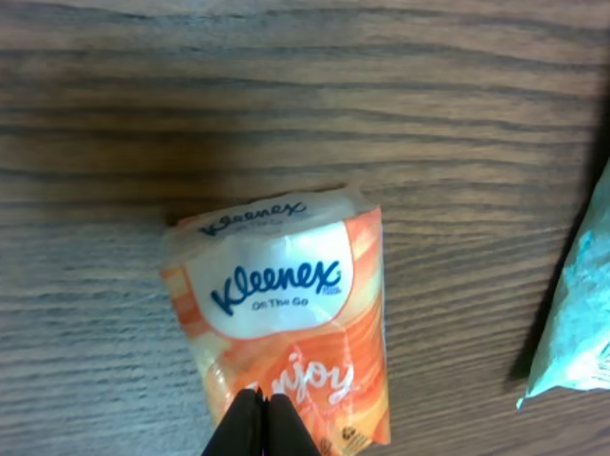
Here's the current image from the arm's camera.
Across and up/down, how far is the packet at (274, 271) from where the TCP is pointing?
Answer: 0.1in to the right, then 1.1in up.
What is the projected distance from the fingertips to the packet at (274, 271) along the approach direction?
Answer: Approximately 0.6in.
